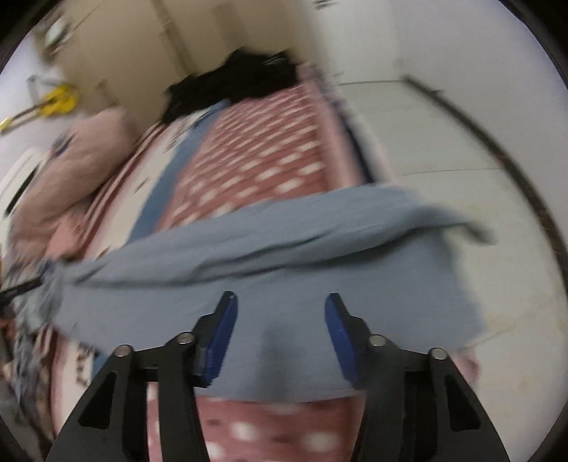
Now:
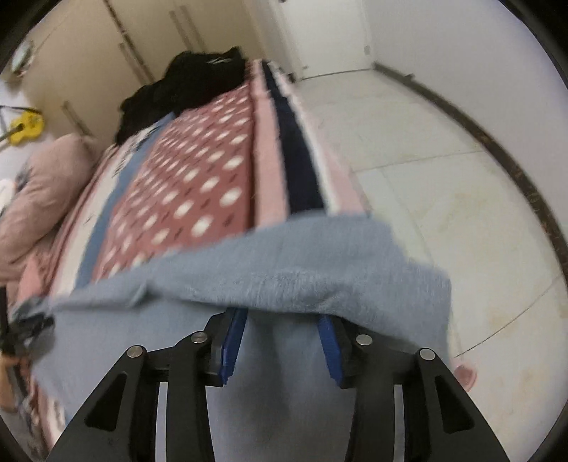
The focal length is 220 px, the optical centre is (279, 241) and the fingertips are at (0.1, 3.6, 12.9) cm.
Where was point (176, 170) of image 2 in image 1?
[248, 147]
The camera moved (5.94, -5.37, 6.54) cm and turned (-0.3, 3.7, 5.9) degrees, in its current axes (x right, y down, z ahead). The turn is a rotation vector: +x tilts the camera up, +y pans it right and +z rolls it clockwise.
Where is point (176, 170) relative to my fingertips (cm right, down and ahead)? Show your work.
Match in image 1: (248, 147)
Lens distortion: too large to triangulate
Estimated depth ≈ 28.7 cm
Right of the camera ≈ -15.1 cm
Down from the camera ≈ -10.4 cm
From the fingertips = (right, down, depth) - fingertips = (-15.1, -10.4, 28.7) - (0.1, 3.6, 12.9) = (-15.2, -14.0, 15.8) cm
Between the fingers? no
